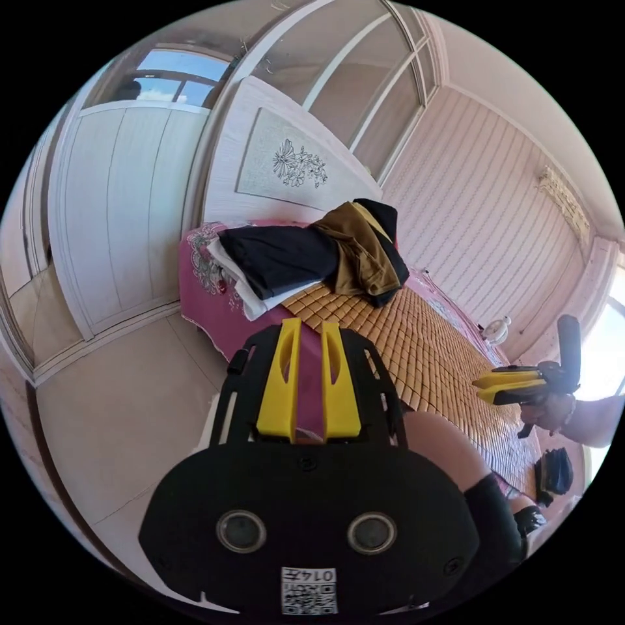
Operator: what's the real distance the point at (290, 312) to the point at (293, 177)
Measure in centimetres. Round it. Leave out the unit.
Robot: 73
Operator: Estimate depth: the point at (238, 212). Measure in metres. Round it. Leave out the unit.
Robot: 0.61
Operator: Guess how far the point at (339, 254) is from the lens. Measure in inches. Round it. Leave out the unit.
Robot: 20
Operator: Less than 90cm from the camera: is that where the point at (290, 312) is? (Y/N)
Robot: Y.
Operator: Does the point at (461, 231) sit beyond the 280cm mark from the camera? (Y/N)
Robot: N.
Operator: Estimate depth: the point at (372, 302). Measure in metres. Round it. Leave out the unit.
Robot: 0.58
